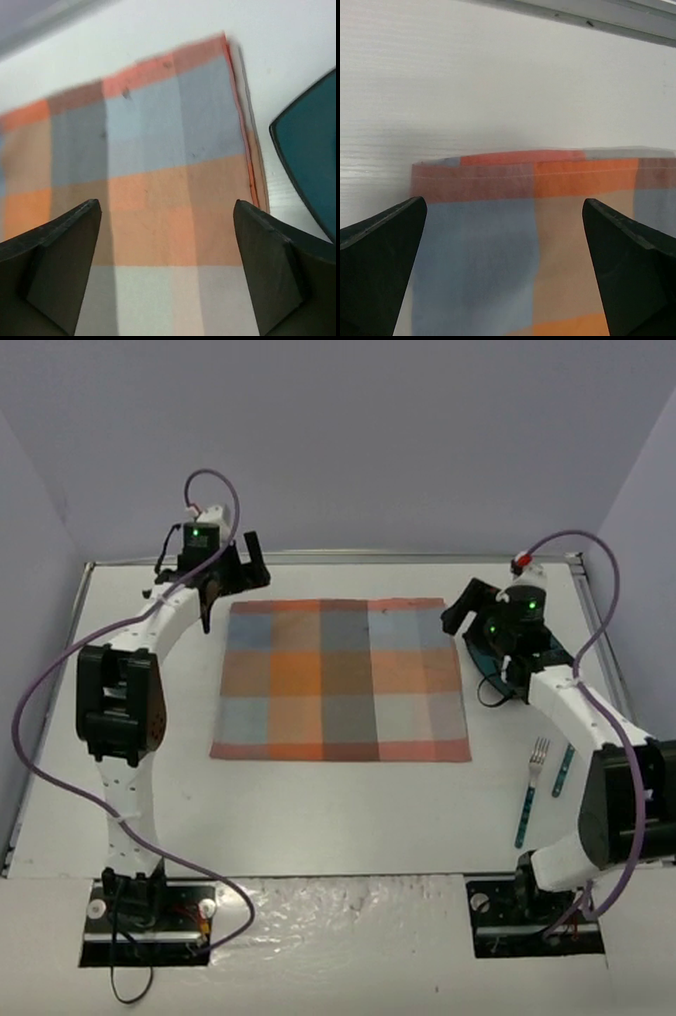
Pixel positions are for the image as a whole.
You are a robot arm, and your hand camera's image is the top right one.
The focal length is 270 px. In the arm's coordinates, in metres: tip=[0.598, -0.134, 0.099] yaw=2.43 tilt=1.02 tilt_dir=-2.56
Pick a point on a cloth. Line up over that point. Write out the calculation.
Cloth: pixel (524, 238)
Where the gripper would land: (476, 200)
Gap right in the picture ≈ 0.040 m
Gap up in the picture ≈ -0.031 m
Picture right, in the arm's axes = (cos(yaw), sin(yaw)) = (cos(2.43), sin(2.43)) = (-0.757, 0.653)
Picture up, in the arm's axes = (-sin(yaw), cos(yaw)) = (-0.653, -0.757)
Move = gap right × picture right + gap up × picture up = 0.040 × (-0.757, 0.653) + (-0.031) × (-0.653, -0.757) = (-0.010, 0.050) m
Target = tip + move = (0.598, -0.134) + (-0.010, 0.050) = (0.588, -0.084) m
Length of the move = √((-0.010)² + 0.050²) = 0.051 m
Lined up already (within 0.02 m)? 0.051 ≥ 0.02, so no
